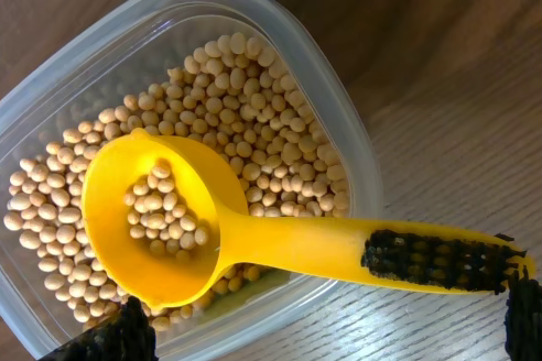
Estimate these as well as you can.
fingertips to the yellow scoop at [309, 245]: 2.9 cm
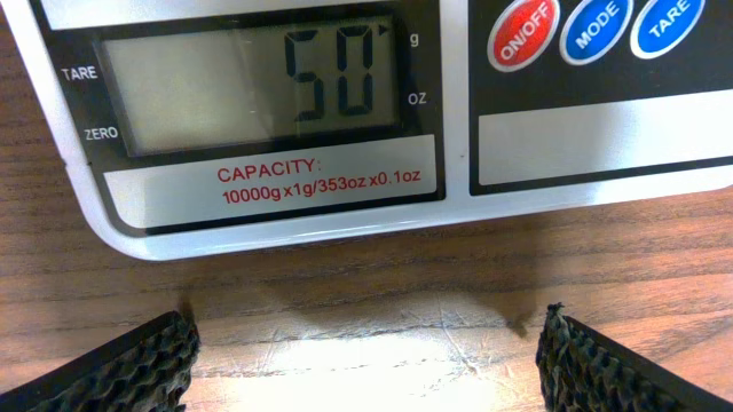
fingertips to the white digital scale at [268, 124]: 5.8 cm
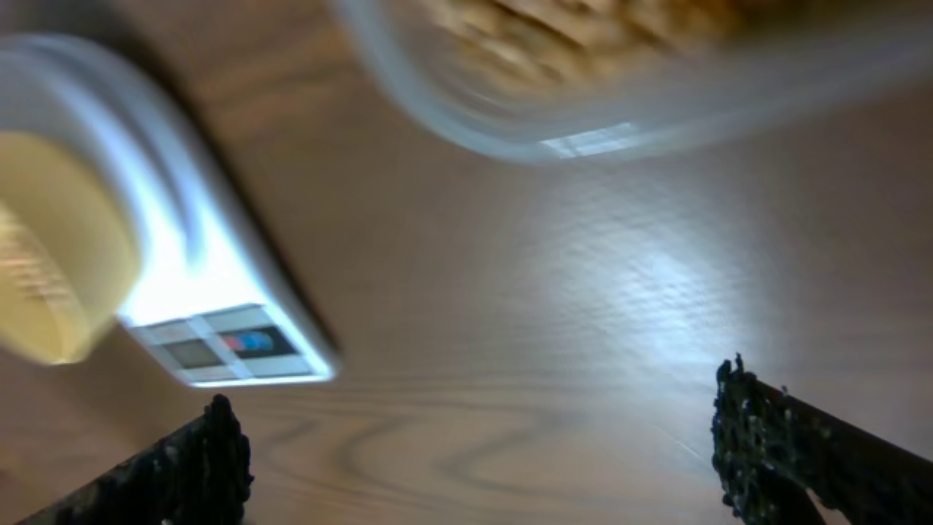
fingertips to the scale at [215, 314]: 23.3 cm
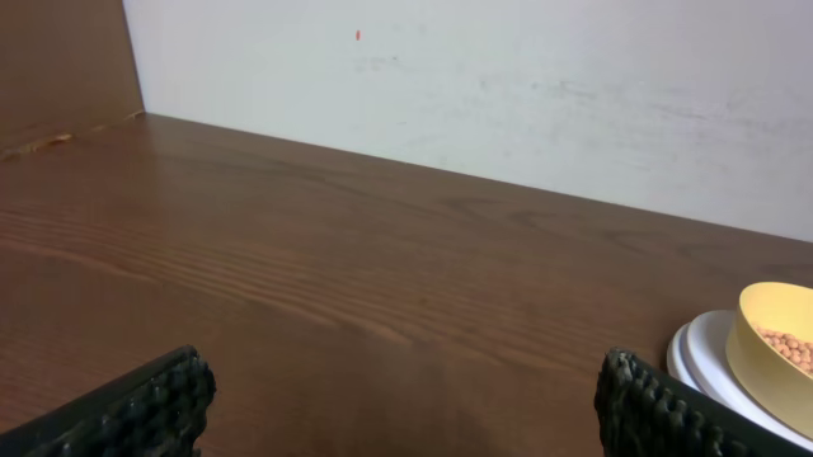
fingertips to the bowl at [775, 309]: 35.0 cm
